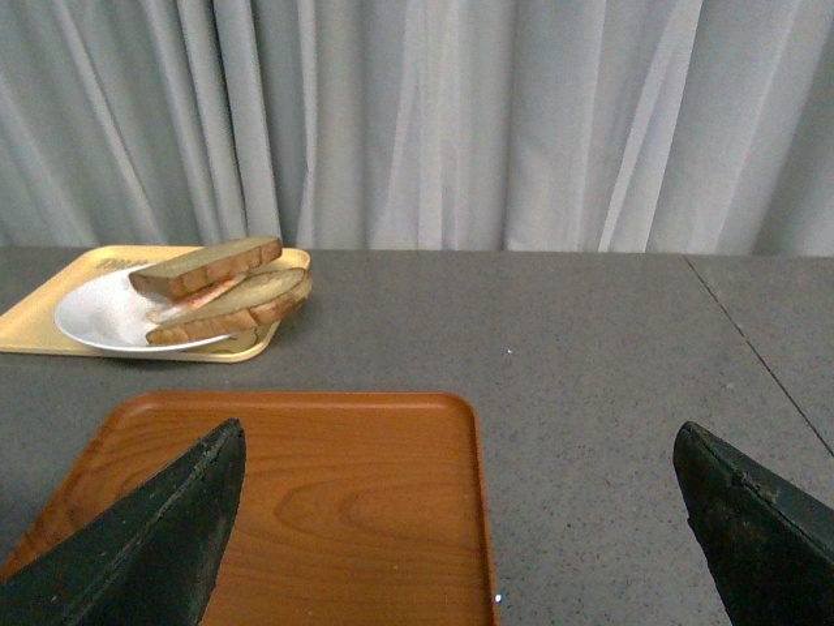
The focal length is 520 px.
Going by the hand-eye camera, the hand must shift toward the brown tray at pixel (360,524) down.
For the fingertips to be even with the brown tray at pixel (360,524), the arm must advance 15.8 cm.
Measured against the claw, the brown tray at pixel (360,524) lies left.
